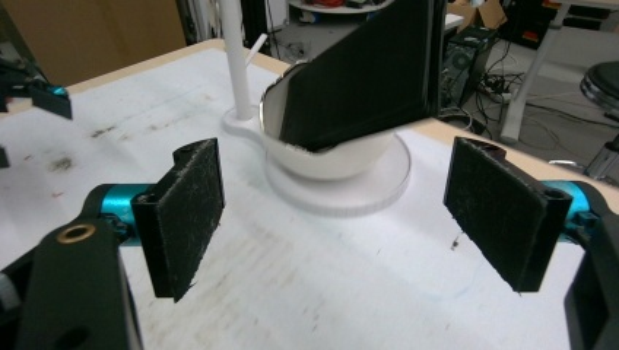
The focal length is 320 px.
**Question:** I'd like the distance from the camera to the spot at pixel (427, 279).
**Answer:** approximately 264 millimetres

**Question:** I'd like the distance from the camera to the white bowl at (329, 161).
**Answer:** approximately 278 millimetres

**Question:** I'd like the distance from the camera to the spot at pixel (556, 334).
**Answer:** approximately 230 millimetres

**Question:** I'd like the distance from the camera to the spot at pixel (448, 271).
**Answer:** approximately 268 millimetres

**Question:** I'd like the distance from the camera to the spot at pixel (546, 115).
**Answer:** approximately 1612 millimetres

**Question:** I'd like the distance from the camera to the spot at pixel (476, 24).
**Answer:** approximately 1821 millimetres

